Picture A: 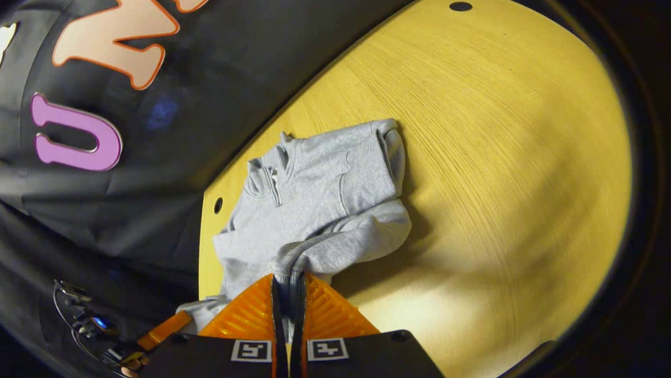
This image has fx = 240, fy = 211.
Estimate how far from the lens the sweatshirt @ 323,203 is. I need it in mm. 288
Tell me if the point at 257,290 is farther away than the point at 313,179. no
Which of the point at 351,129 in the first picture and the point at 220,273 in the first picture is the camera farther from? point at 220,273 in the first picture
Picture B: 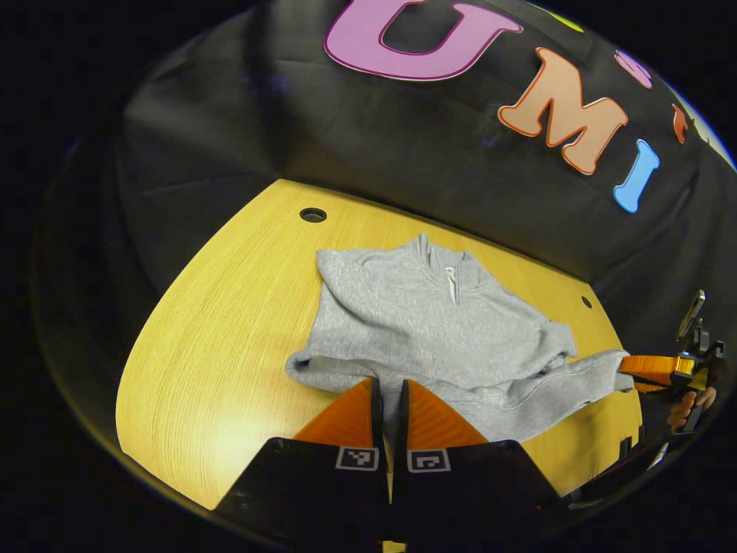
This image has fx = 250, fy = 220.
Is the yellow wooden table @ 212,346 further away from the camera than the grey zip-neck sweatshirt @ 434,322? no
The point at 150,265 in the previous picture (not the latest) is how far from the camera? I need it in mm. 671
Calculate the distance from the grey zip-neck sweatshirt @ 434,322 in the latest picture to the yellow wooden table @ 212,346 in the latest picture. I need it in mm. 289
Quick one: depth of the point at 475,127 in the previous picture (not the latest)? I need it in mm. 258
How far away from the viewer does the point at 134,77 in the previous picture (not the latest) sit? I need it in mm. 290
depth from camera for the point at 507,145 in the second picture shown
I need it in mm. 339
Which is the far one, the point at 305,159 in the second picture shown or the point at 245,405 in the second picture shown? point at 305,159 in the second picture shown
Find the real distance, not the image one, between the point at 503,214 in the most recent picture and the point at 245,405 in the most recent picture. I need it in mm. 595
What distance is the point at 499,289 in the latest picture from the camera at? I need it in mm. 409
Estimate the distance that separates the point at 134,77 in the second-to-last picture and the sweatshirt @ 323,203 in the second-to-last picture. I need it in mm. 485
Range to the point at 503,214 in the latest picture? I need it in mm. 473
